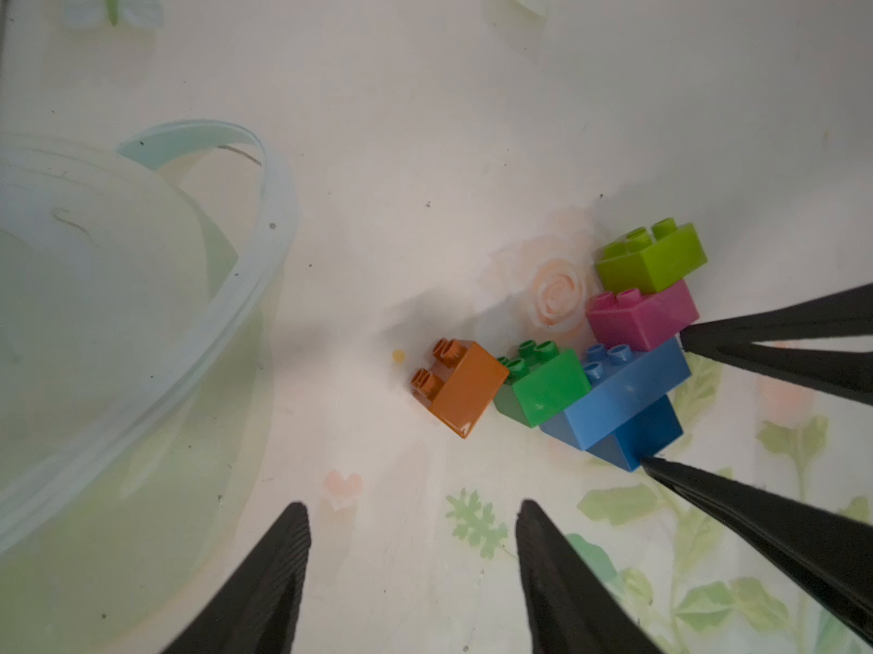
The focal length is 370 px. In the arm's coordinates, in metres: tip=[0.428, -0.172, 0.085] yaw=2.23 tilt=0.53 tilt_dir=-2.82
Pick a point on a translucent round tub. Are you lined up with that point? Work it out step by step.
Translucent round tub: pixel (266, 226)
Spot straight below the gripper: (384, 435)
Error right in the image ≈ -0.054 m
Error up in the image ≈ 0.091 m
Image right, in the arm's axes = (cos(yaw), sin(yaw)) = (cos(2.23), sin(2.23)) = (-0.612, 0.790)
Image up, in the arm's axes = (-sin(yaw), cos(yaw)) = (-0.790, -0.612)
Move = error right × image right + error up × image up = -0.054 × (-0.612, 0.790) + 0.091 × (-0.790, -0.612) = (-0.039, -0.098) m
Target = tip + move = (0.428, -0.172) + (-0.039, -0.098) = (0.389, -0.270) m
Length of the move = √((-0.039)² + (-0.098)²) = 0.105 m
Lined up (within 0.02 m)? 0.105 ≥ 0.02, so no
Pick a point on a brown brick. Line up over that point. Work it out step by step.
Brown brick: pixel (461, 388)
Spot straight below the gripper: (384, 435)
Error right in the image ≈ 0.028 m
Error up in the image ≈ 0.024 m
Image right, in the arm's axes = (cos(yaw), sin(yaw)) = (cos(2.23), sin(2.23)) = (-0.612, 0.790)
Image up, in the arm's axes = (-sin(yaw), cos(yaw)) = (-0.790, -0.612)
Move = error right × image right + error up × image up = 0.028 × (-0.612, 0.790) + 0.024 × (-0.790, -0.612) = (-0.036, 0.007) m
Target = tip + move = (0.428, -0.172) + (-0.036, 0.007) = (0.392, -0.165) m
Length of the move = √((-0.036)² + 0.007²) = 0.037 m
Lined up before the move (within 0.02 m)? 0.037 ≥ 0.02, so no
